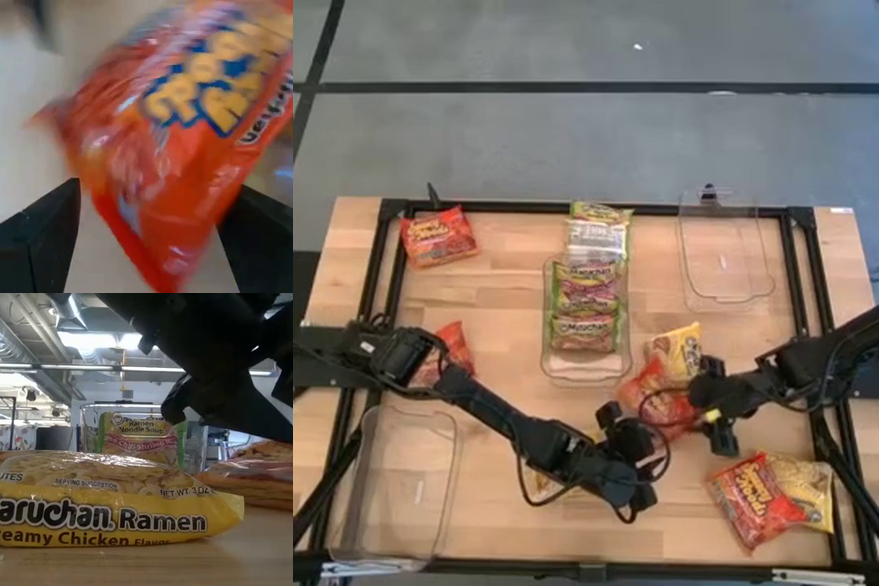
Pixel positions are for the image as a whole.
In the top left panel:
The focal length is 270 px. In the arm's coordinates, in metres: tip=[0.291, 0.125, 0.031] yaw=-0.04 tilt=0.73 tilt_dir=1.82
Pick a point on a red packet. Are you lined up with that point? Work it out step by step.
Red packet: pixel (182, 121)
Spot straight below the gripper: (141, 192)
Gap right in the image ≈ 0.017 m
Gap up in the image ≈ 0.021 m
Image right, in the arm's axes = (cos(yaw), sin(yaw)) = (cos(-0.04), sin(-0.04)) = (0.999, -0.040)
Image up, in the arm's axes = (-sin(yaw), cos(yaw)) = (0.040, 0.999)
Move = gap right × image right + gap up × image up = 0.017 × (0.999, -0.040) + 0.021 × (0.040, 0.999) = (0.018, 0.020) m
Goal = tip + move = (0.291, 0.125) + (0.018, 0.020) = (0.309, 0.145) m
Distance to move = √(0.018² + 0.020²) = 0.027 m
Lined up (within 0.02 m)? 0.027 ≥ 0.02, so no
